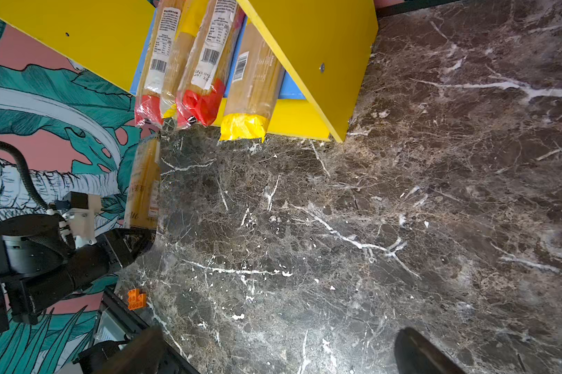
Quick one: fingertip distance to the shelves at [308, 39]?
27.5 centimeters
